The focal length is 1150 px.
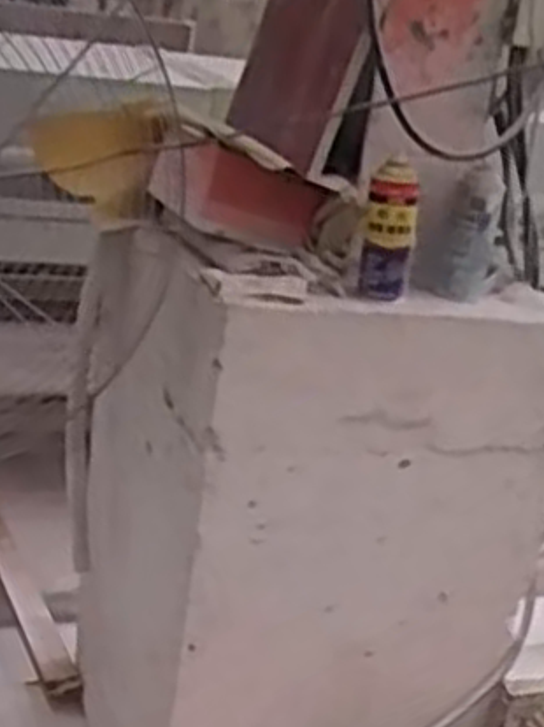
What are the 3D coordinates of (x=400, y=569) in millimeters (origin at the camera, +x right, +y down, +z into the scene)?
(181, 289, 1590)

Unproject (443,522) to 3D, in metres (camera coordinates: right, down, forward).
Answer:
(0.240, 0.223, 1.594)

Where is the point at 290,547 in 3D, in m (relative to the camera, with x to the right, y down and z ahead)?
(0.025, 0.245, 1.516)

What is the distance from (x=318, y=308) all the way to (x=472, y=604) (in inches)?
20.50

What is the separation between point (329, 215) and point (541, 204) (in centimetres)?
54.4

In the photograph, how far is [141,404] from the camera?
1610 mm

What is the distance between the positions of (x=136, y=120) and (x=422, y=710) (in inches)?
37.81

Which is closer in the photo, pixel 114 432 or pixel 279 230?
pixel 279 230

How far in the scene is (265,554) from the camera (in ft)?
4.941

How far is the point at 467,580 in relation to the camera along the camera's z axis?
1.635 metres

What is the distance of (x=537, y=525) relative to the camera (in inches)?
64.35

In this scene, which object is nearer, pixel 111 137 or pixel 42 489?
pixel 111 137

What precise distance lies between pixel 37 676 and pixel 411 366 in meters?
1.041

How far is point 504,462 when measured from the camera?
1.593 meters

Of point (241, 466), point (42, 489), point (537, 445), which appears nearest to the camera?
point (241, 466)

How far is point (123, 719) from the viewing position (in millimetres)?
1891

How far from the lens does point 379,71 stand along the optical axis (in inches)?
58.32

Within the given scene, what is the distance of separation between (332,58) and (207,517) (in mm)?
599

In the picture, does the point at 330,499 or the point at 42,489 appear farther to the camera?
the point at 42,489

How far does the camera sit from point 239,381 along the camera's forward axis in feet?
4.671

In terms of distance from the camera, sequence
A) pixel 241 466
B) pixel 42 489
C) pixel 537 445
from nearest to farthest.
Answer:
pixel 241 466 < pixel 537 445 < pixel 42 489

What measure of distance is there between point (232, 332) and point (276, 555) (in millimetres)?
315

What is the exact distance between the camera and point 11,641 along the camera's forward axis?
2265mm
